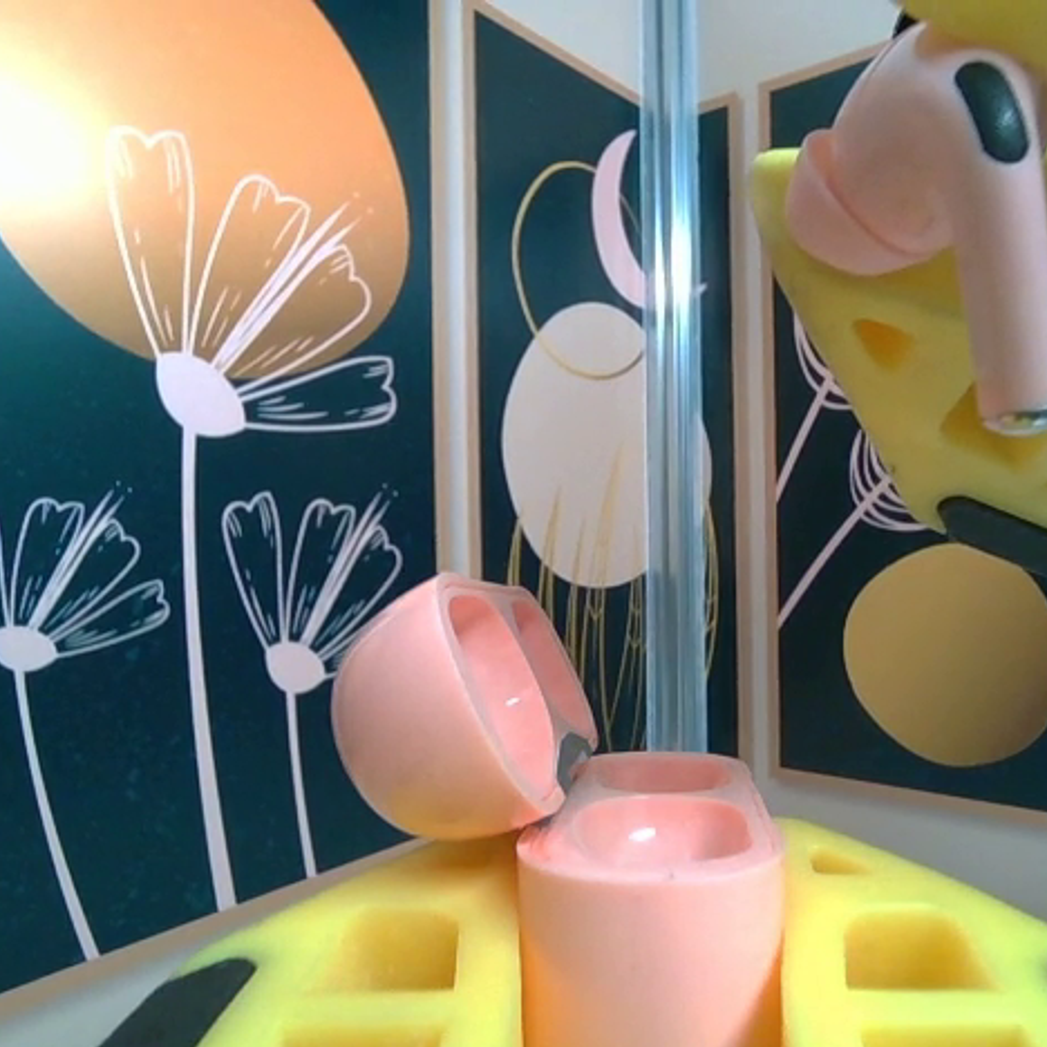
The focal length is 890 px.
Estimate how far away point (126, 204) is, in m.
0.47
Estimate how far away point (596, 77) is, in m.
0.78
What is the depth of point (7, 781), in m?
0.42
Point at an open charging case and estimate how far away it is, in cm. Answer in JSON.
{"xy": [647, 898], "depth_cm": 6.5}
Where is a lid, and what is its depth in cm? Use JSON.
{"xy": [457, 705], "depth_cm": 7.5}
